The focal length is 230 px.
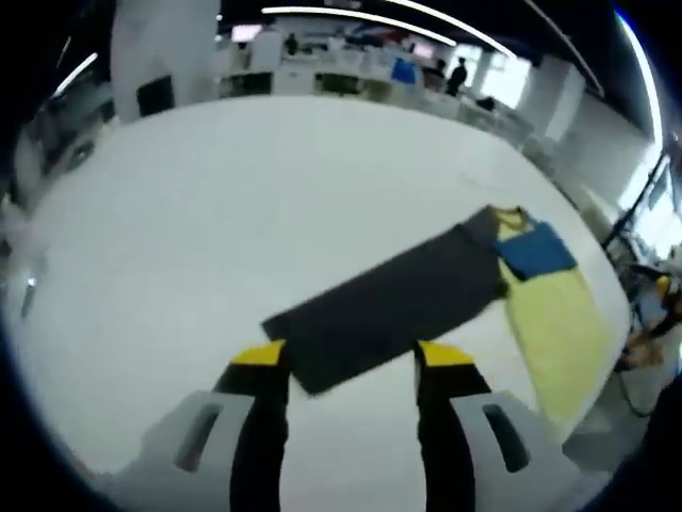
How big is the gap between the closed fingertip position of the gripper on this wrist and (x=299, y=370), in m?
0.091

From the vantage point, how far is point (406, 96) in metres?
1.786

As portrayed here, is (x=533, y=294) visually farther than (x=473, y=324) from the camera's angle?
Yes

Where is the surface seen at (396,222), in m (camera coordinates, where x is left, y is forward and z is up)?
(-0.070, 0.329, 0.041)

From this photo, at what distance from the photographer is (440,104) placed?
1.909 meters

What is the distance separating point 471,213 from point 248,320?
1.330 ft

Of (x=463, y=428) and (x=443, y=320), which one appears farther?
(x=443, y=320)

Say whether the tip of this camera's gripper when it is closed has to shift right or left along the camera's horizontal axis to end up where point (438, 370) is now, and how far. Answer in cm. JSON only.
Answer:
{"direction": "right", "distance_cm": 3.9}

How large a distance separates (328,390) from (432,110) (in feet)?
8.353

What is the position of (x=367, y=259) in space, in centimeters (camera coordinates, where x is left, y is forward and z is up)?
(-2.1, 27.6, -1.2)

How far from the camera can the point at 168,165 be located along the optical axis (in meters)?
0.353

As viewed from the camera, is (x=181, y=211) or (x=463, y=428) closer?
(x=463, y=428)

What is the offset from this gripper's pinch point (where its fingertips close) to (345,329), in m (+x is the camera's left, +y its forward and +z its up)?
(0.001, 0.090, -0.027)

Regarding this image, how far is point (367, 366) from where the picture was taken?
19.2 cm

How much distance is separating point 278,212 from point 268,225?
2.8cm

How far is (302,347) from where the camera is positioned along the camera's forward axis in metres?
0.195

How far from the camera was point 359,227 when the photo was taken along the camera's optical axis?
12.18 inches

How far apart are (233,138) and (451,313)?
56.4cm

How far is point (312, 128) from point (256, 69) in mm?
1862

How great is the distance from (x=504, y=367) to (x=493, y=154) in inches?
32.92

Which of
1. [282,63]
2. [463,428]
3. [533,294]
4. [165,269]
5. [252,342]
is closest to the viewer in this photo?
[463,428]

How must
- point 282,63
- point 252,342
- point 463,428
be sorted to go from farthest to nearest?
point 282,63 > point 252,342 > point 463,428

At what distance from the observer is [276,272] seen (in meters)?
0.244

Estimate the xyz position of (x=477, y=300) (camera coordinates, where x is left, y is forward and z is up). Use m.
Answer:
(-0.168, 0.258, -0.066)

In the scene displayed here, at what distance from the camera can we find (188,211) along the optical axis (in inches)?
11.06

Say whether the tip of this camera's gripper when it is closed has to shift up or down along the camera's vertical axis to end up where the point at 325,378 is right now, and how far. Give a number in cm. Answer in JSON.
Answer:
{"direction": "down", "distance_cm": 6.4}

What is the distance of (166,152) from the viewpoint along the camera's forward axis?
1.285 ft
